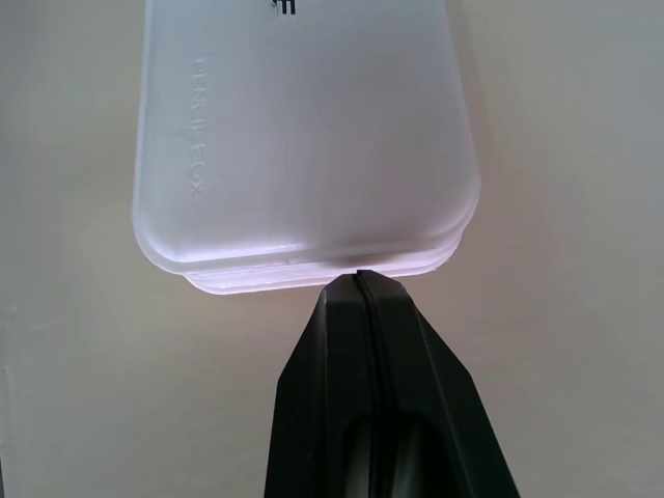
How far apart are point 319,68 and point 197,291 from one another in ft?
0.242

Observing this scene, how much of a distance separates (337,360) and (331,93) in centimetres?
6.8

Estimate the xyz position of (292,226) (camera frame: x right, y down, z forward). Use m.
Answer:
(-0.008, -0.005, 0.095)

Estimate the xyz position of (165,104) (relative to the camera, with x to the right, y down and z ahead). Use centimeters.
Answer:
(-4.2, -3.7, 10.5)

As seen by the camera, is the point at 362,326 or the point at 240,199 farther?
the point at 240,199

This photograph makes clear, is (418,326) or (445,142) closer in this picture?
(418,326)

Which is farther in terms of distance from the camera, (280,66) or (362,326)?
(280,66)

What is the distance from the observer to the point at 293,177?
98 millimetres

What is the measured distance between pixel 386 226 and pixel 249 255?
32mm

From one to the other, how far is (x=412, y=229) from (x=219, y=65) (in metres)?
0.066

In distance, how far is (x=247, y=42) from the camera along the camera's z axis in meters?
0.107

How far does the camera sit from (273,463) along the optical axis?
0.055 meters

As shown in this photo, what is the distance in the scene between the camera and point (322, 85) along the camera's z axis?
0.102 meters

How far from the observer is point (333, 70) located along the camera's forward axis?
0.339ft

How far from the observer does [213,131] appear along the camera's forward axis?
10.2cm

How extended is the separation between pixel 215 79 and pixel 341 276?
0.200ft

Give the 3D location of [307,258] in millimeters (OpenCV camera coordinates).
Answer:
(-4, 2, 95)

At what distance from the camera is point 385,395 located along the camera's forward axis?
0.190 ft

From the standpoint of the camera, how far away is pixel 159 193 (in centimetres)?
10.0

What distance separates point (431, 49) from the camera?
10.4 cm

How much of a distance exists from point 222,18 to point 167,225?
59 mm
